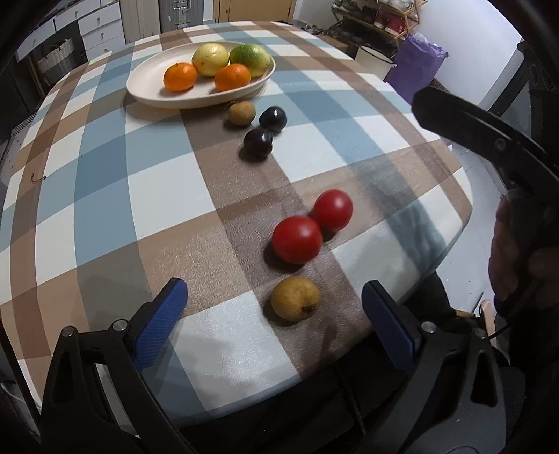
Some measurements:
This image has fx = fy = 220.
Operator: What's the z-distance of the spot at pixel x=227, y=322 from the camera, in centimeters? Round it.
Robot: Approx. 14 centimeters.
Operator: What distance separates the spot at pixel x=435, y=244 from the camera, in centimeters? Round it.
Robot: Approx. 20 centimeters.
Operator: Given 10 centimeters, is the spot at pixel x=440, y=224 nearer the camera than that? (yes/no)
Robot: No.
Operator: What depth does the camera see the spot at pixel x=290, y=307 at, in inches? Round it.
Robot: Approx. 5 inches.
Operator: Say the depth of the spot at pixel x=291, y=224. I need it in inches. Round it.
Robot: Approx. 6 inches.
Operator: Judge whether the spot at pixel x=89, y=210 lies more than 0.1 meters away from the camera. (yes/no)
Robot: Yes.
